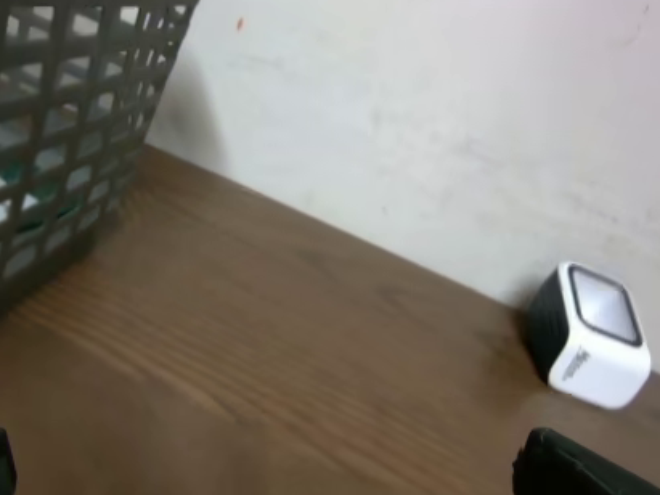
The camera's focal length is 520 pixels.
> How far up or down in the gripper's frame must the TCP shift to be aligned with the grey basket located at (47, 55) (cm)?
Up 5.8 centimetres.
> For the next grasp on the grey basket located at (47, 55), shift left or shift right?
Left.
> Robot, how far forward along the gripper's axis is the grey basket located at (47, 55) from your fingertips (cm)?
16.7 centimetres.
